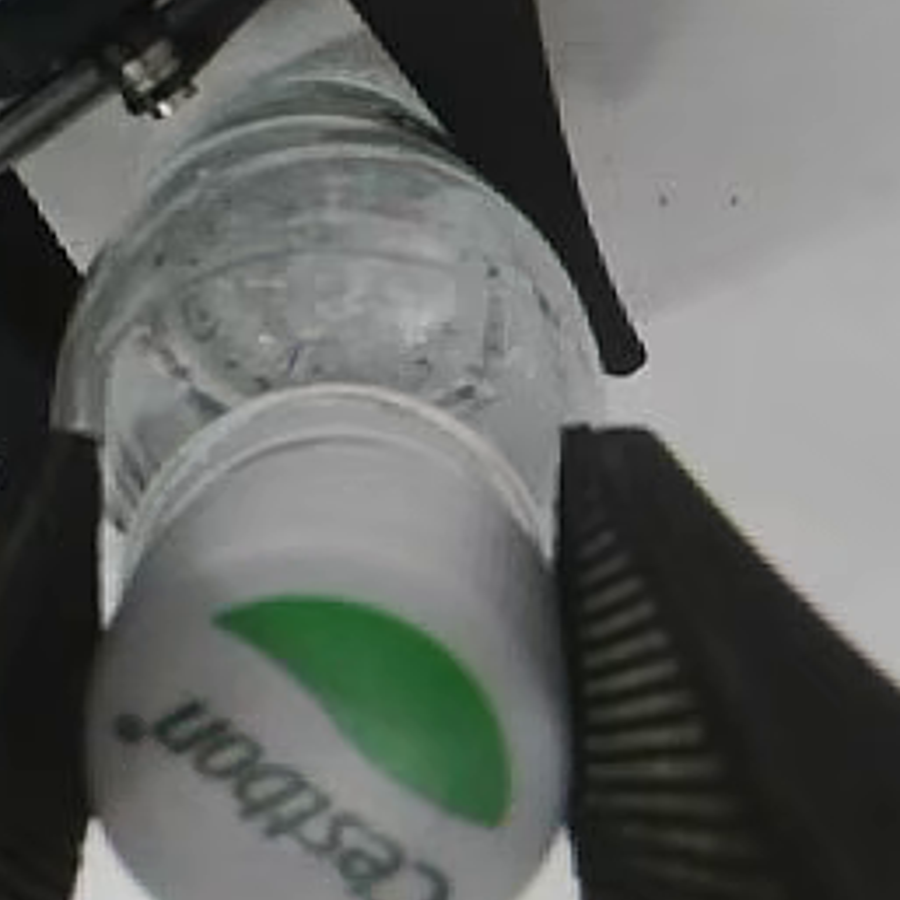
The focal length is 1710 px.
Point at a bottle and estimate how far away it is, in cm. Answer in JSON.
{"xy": [400, 442], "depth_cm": 11.0}
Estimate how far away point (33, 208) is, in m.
0.247
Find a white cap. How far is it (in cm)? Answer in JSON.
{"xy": [330, 695], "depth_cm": 9.9}
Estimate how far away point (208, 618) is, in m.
0.099
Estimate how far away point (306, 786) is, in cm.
10.1
